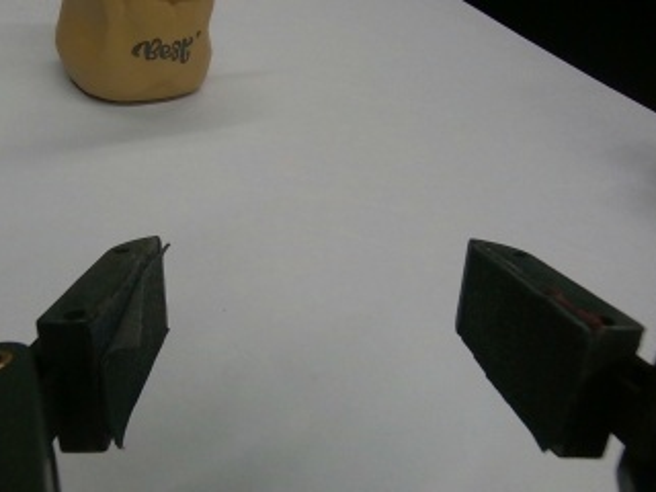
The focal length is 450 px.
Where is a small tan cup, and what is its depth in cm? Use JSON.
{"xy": [134, 44], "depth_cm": 22.1}
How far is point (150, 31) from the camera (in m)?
0.220
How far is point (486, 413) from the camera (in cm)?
16.5
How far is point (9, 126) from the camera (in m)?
0.205
